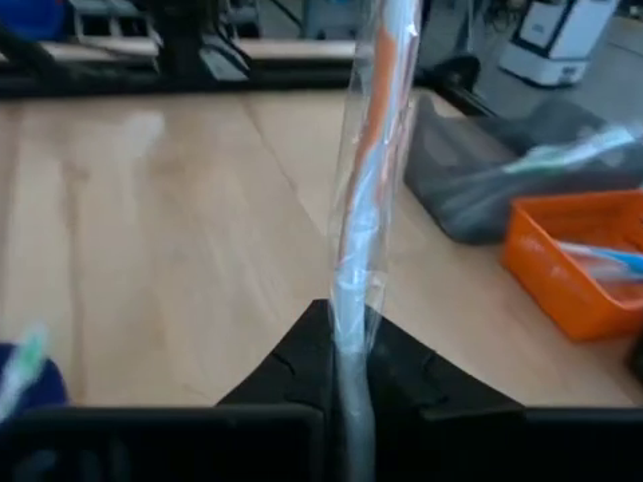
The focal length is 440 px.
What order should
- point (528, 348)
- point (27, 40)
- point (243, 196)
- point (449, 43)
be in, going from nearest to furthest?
1. point (528, 348)
2. point (243, 196)
3. point (27, 40)
4. point (449, 43)

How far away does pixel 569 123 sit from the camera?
458 millimetres

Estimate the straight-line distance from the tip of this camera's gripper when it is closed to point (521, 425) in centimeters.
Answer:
7.4

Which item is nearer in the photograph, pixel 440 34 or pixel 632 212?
pixel 632 212

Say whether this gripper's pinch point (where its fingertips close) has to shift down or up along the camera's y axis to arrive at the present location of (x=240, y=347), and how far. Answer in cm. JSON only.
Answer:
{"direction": "down", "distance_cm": 4.9}

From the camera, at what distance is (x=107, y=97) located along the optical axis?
18.89 inches

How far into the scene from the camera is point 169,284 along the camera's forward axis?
0.300 meters

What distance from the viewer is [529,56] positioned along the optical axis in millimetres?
3353

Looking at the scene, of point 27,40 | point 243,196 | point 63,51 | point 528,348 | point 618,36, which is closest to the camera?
point 528,348

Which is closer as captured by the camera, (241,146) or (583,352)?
(583,352)

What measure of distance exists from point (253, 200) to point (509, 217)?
0.221 m

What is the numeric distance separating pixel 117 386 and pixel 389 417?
8.59 inches

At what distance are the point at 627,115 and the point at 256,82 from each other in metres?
3.530

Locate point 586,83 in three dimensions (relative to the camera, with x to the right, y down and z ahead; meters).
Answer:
(2.104, -1.257, 3.588)

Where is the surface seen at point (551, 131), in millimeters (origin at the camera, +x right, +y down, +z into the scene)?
(243, -116, 476)

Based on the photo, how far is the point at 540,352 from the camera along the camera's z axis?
317 mm

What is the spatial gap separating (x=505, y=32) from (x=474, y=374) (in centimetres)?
385.2

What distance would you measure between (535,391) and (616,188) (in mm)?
220

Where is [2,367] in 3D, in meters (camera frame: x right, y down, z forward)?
(-0.179, 0.071, 0.229)

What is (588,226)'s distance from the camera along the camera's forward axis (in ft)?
1.329

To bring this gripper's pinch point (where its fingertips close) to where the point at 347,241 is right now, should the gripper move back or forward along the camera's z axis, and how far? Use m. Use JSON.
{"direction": "back", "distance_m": 0.018}

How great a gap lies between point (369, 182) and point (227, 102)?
474mm

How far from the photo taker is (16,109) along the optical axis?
1.411 feet

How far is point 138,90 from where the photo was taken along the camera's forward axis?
491 millimetres

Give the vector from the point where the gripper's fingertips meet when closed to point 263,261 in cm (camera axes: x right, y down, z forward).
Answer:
(-4.9, -0.3, 22.4)

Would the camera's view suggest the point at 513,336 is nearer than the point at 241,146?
Yes

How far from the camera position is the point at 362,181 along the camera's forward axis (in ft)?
0.301
